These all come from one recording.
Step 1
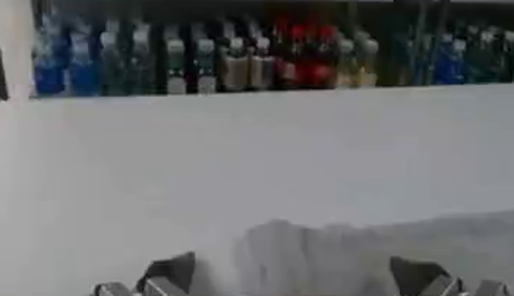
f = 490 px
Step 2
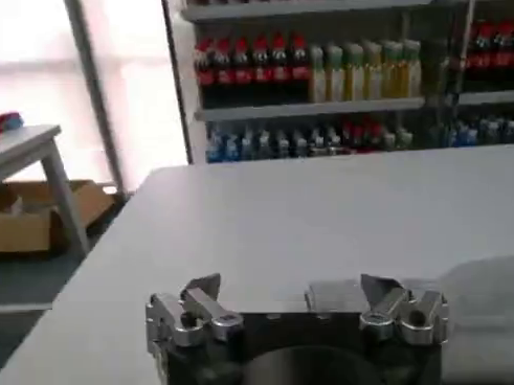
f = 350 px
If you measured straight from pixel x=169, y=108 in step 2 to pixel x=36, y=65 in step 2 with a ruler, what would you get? 29.5 inches
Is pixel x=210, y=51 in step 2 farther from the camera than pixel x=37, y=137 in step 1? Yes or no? Yes
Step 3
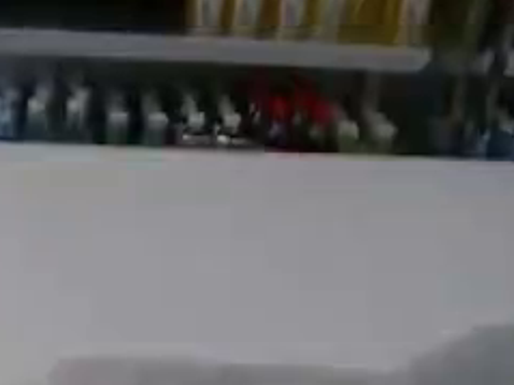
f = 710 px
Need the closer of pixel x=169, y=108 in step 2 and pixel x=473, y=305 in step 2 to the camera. Pixel x=473, y=305 in step 2
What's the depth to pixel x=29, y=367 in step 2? 10.4 inches
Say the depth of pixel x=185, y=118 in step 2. 50.6 inches
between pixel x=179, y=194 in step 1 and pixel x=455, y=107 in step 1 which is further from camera Pixel x=455, y=107 in step 1
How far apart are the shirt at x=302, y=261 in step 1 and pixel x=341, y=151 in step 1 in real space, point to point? 4.5 inches
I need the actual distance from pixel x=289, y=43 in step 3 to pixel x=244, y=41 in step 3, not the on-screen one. 3.1 inches
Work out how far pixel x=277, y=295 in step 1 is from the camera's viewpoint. 8.5 inches
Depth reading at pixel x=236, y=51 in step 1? 46.0 inches
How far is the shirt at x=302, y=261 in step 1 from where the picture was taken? 9.2 inches
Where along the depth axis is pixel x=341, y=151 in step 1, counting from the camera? 13.0 inches
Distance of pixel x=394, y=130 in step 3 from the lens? 56.6 inches
